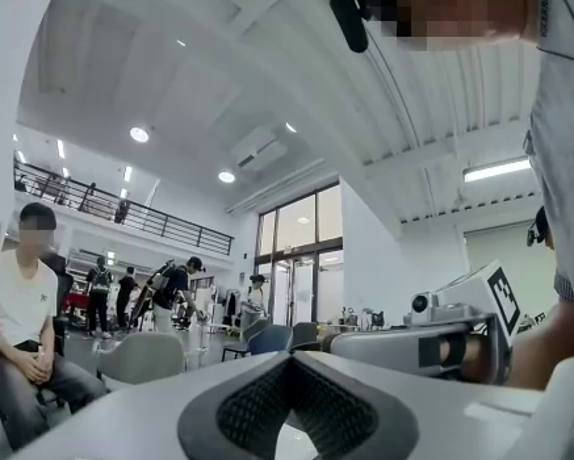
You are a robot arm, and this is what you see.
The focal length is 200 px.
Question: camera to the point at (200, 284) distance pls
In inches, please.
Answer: About 264.4 inches

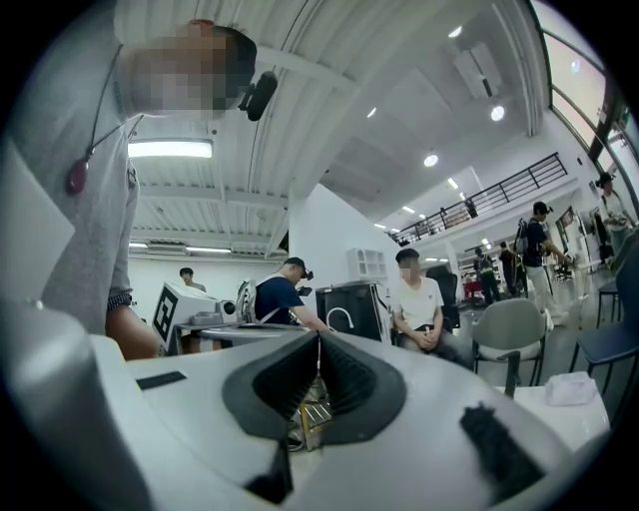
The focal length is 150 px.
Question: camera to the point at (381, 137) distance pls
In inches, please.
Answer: About 140.7 inches

